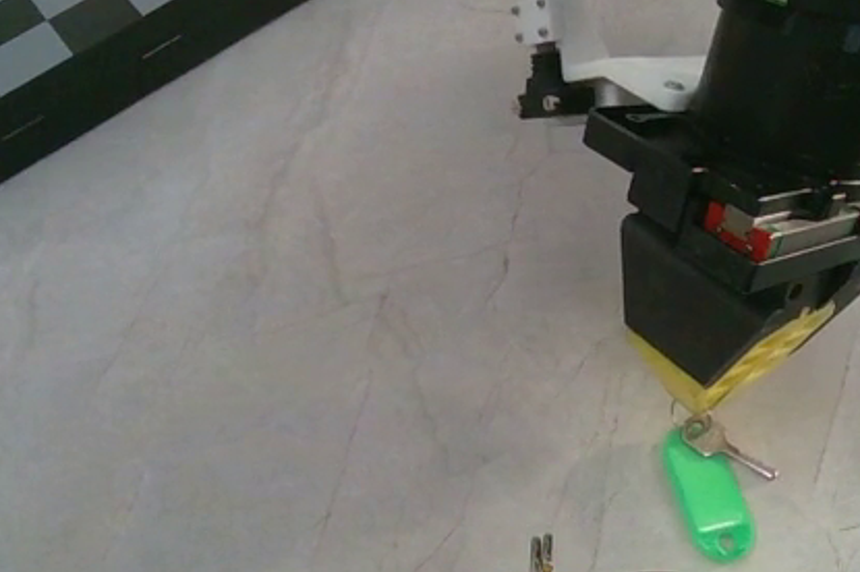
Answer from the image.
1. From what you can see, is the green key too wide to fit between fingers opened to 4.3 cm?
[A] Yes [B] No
[B] No
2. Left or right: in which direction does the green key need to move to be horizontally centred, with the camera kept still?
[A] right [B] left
[B] left
